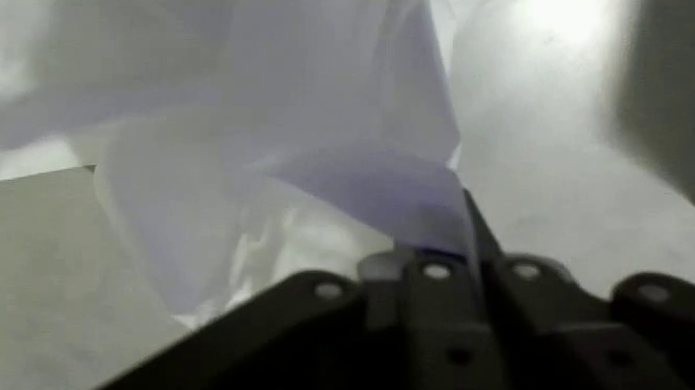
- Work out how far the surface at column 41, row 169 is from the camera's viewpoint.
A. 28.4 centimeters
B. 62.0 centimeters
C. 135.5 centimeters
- A. 28.4 centimeters
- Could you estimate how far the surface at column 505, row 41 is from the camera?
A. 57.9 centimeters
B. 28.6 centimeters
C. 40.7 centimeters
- B. 28.6 centimeters
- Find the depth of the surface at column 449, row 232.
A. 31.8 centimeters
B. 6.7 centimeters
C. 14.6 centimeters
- C. 14.6 centimeters
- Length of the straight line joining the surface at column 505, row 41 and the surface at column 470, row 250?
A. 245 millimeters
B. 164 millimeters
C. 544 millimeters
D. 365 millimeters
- B. 164 millimeters
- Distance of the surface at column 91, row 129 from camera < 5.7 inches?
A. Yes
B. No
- B. No
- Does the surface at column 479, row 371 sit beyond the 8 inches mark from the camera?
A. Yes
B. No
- B. No
